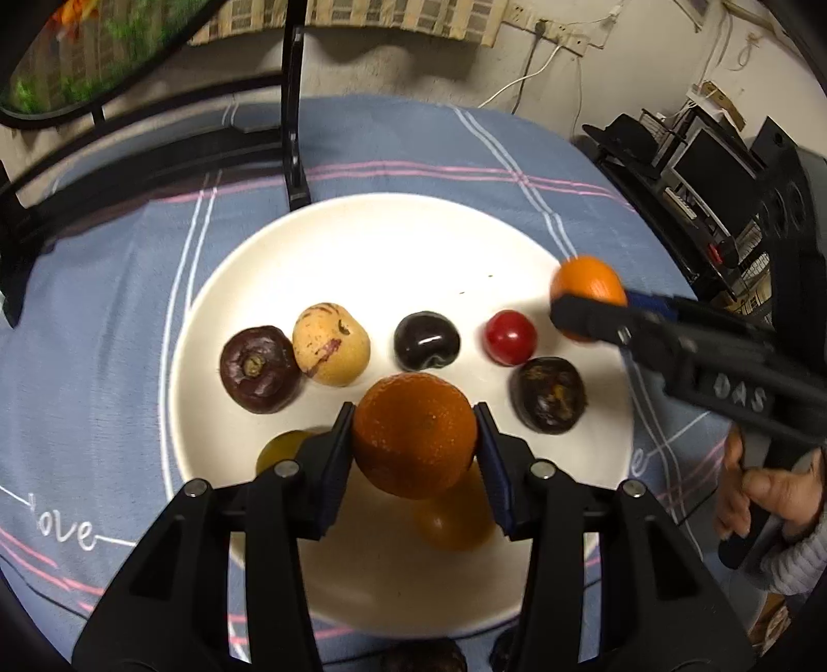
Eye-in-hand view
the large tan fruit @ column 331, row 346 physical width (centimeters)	3.9
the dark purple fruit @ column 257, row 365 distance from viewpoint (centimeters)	13.4
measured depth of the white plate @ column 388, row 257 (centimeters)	20.8
